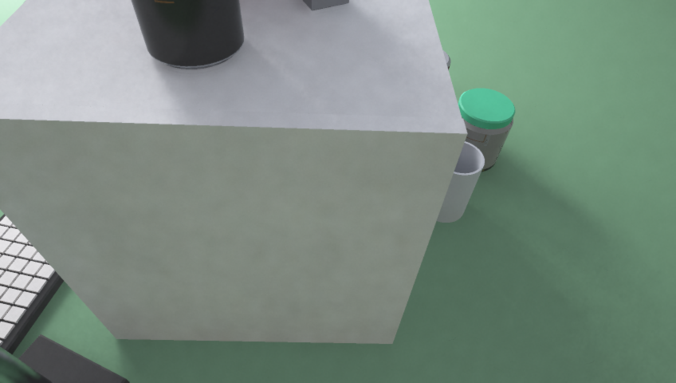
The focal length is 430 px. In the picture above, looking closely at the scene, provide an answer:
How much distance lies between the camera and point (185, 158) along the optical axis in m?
0.27

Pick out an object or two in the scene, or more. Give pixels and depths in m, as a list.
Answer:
- jar (486, 121): 0.609 m

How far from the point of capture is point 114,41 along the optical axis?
0.30 m

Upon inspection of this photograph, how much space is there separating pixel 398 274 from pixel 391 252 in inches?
1.42

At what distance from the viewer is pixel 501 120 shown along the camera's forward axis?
2.005ft

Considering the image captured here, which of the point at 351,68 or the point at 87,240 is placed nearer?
the point at 351,68

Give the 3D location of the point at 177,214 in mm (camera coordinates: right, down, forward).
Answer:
(-117, 17, 316)

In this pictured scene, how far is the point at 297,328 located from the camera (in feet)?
1.54

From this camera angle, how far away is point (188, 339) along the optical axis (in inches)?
19.48

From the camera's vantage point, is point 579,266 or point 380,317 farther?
point 579,266

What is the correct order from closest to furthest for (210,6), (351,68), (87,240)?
(210,6) < (351,68) < (87,240)

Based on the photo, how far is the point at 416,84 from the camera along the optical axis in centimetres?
28.6

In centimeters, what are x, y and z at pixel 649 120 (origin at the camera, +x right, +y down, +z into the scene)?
(57.0, -12.9, 79.2)

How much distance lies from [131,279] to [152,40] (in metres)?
0.22

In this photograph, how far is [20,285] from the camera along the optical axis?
1.687ft

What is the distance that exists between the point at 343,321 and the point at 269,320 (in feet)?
0.26

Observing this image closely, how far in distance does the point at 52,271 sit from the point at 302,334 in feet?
1.04

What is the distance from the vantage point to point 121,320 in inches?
17.94
